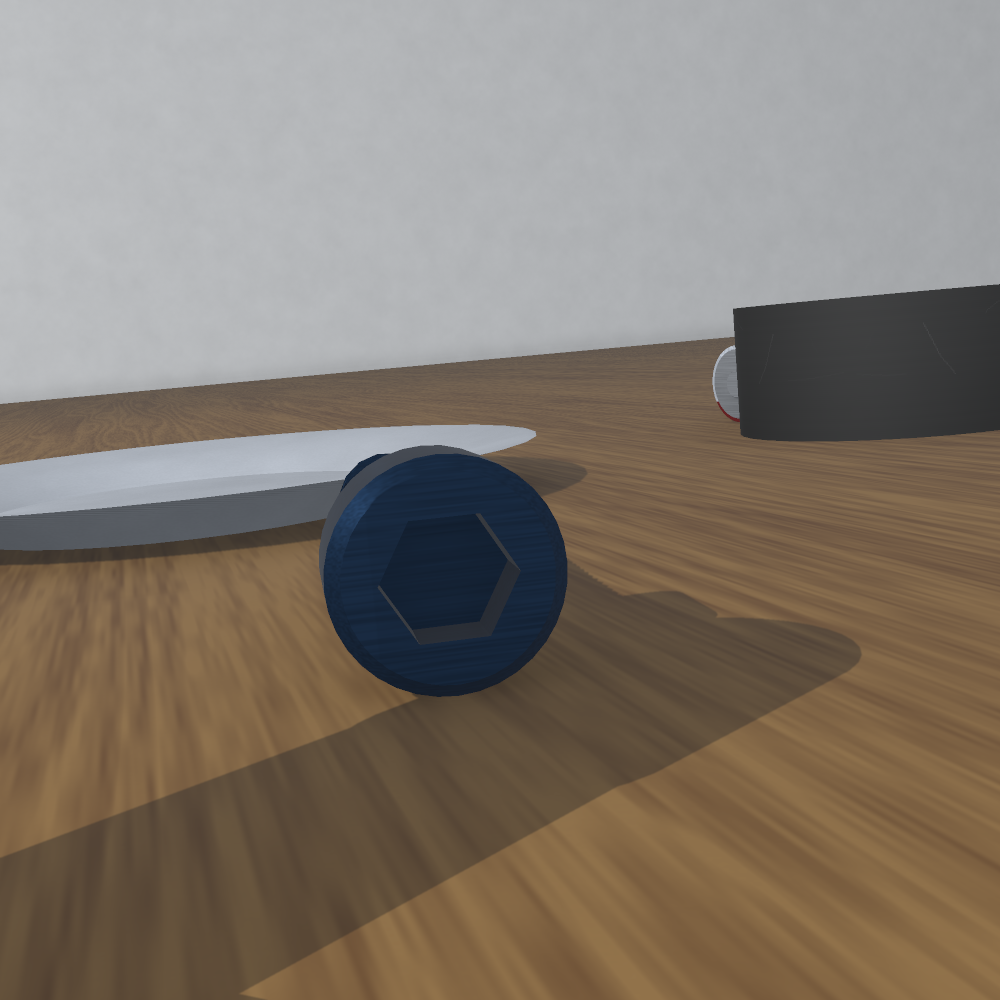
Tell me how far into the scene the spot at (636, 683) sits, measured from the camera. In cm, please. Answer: 15.7 cm.
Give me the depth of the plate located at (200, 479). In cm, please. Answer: 44.3 cm.
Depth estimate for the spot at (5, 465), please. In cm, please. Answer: 44.6 cm.
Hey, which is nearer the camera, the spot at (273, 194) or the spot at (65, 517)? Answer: The spot at (65, 517).
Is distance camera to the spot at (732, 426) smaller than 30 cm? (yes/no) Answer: No.
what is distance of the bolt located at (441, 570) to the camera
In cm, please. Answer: 16.3 cm.
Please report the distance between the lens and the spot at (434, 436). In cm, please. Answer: 43.6 cm.
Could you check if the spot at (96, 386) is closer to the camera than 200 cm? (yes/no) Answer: No.
